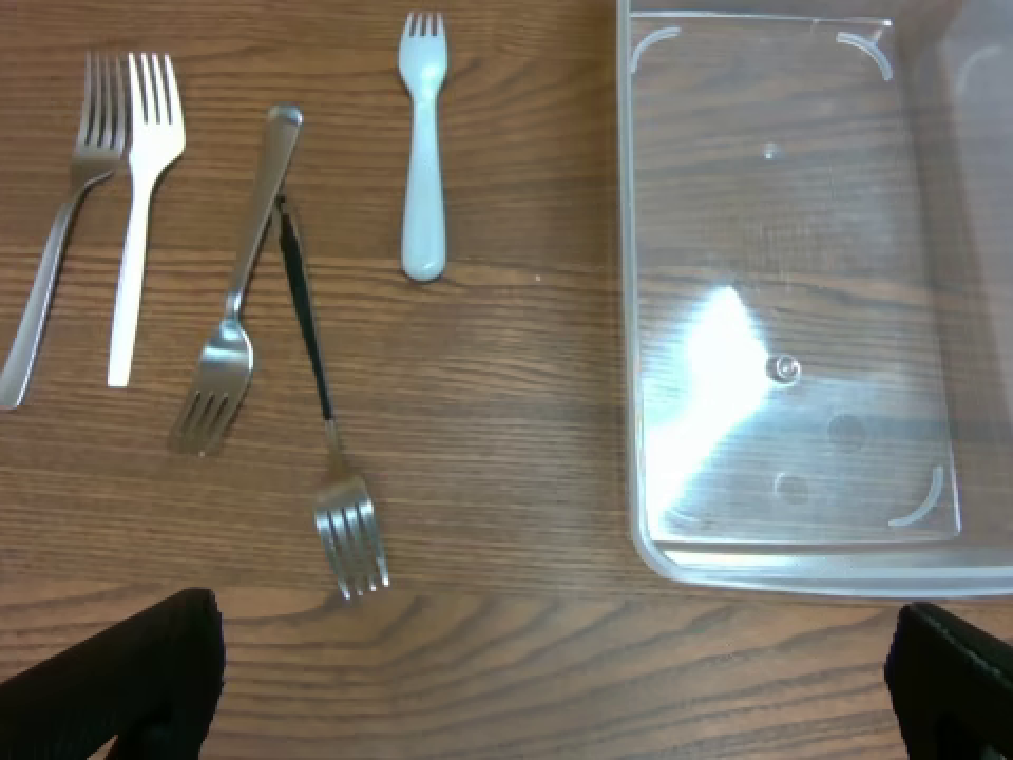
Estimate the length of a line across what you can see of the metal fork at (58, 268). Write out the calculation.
Real span: about 18.8 cm
Edges: (20, 404), (118, 58)
Apparent span = sqrt((118 - 20)^2 + (404 - 58)^2) = 360 px
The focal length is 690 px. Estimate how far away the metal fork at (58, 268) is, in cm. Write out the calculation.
Distance = focal length * real span / apparent span = 690 * 18.8 / 360 = 36.0 cm
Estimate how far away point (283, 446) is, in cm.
32.0
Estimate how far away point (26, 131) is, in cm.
35.2
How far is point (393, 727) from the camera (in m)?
0.29
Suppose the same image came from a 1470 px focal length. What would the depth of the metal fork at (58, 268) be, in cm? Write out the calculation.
Distance = focal length * real span / apparent span = 1470 * 18.8 / 360 = 76.8 cm
